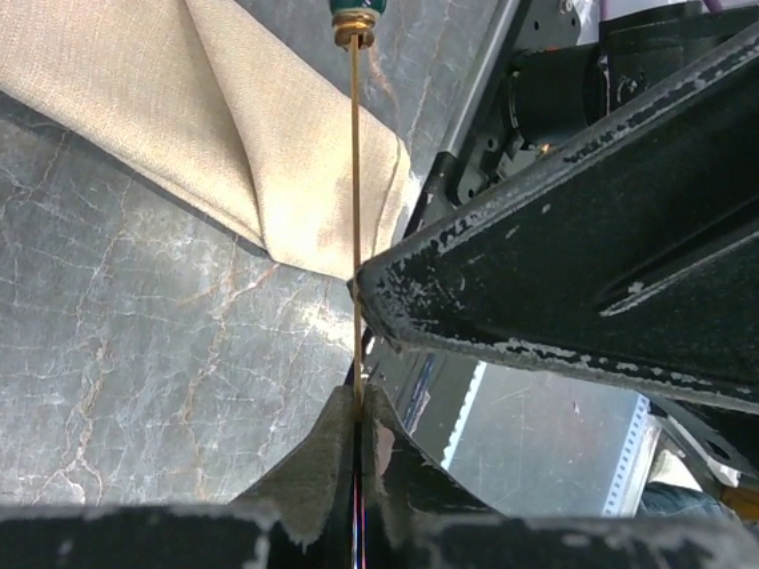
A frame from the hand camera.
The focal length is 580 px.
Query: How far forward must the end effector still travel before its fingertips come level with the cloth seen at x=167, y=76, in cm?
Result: 14 cm
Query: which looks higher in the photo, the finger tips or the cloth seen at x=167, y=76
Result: the cloth seen at x=167, y=76
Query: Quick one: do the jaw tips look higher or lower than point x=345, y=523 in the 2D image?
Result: higher
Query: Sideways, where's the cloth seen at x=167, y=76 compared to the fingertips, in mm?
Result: left 77 mm
